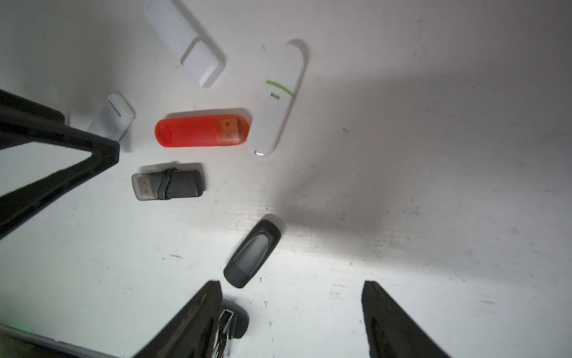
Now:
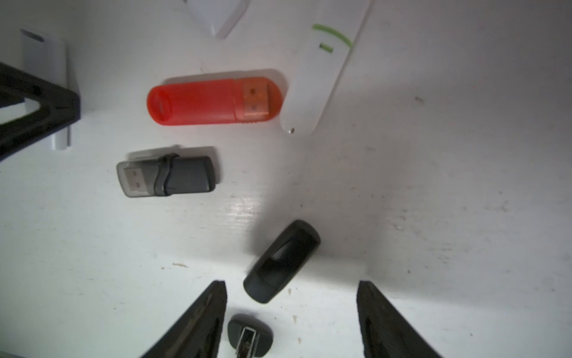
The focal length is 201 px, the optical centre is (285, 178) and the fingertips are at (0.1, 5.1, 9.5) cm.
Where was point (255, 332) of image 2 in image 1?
[232, 313]
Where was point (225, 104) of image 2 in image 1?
[208, 133]
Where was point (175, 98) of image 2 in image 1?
[174, 129]
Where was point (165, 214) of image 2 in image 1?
[166, 215]
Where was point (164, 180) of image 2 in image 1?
[165, 188]
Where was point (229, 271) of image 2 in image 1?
[213, 261]
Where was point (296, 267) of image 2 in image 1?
[264, 259]
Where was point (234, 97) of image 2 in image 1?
[215, 128]
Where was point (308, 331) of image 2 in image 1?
[276, 315]
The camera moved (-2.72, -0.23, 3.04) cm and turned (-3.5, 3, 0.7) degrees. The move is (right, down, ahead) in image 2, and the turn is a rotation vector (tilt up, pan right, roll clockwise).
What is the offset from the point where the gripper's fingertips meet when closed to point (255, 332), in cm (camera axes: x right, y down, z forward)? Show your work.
In image 1: (232, 313)
Lens distortion: small
Corrected for the turn = (232, 313) rotated by (3.5, -3, -0.7) degrees = (224, 298)
Parallax in y = 298 - 332 = -34 px
Pixels from centre = 298 - 178 = 120 px
Depth = (focal length × move down - pixels from centre × move ahead) / parallax = (201 × (-0.23) - 120 × 3.04) / (-34) = (-46.23 - 364.8) / (-34) = -411.03 / (-34) = 12.1 cm
Right of the camera ≈ -1.8 cm
Down from the camera ≈ 8.7 cm
From the fingertips = (right, down, depth) - fingertips = (-1.8, 8.7, 12.1) - (0.1, 5.1, 9.5) = (-1.9, 3.6, 2.6) cm
Is that point where the fingertips would close? no
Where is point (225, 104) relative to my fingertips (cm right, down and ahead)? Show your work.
In image 1: (208, 133)
Lens distortion: small
Corrected for the turn = (208, 133) rotated by (3.5, -3, -0.7) degrees = (194, 120)
Parallax in x = 194 - 225 = -31 px
Pixels from centre = 194 - 285 = -91 px
Depth = (focal length × move right - pixels from centre × move ahead) / parallax = (201 × (-2.72) - (-91) × 3.04) / (-31) = (-546.72 - (-276.64)) / (-31) = -270.08 / (-31) = 8.7 cm
Right of the camera ≈ -2.6 cm
Down from the camera ≈ -3.0 cm
From the fingertips = (right, down, depth) - fingertips = (-2.6, -3.0, 8.7) - (0.1, 5.1, 9.5) = (-2.7, -8.1, -0.8) cm
Is that point where the fingertips would close? no
